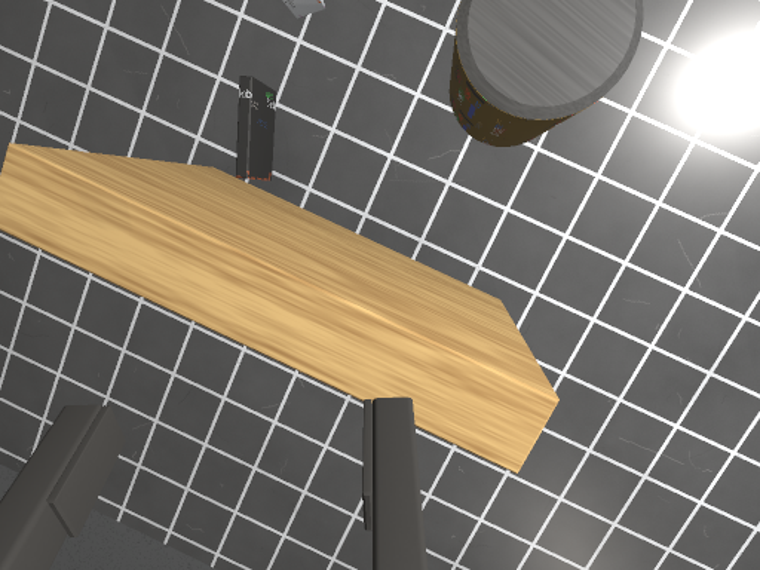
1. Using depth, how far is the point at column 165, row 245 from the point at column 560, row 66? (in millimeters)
about 152 millimetres
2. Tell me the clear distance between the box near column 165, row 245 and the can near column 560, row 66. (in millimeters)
about 81 millimetres
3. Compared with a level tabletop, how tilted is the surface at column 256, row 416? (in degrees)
about 0°
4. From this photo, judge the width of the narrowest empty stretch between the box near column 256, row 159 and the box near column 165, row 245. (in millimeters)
about 5 millimetres
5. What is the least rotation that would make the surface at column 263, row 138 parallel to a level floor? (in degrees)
about 90°
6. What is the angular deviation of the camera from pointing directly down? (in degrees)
about 12°
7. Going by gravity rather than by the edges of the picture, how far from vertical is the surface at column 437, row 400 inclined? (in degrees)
about 90°
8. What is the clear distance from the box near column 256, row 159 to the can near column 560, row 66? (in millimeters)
about 106 millimetres
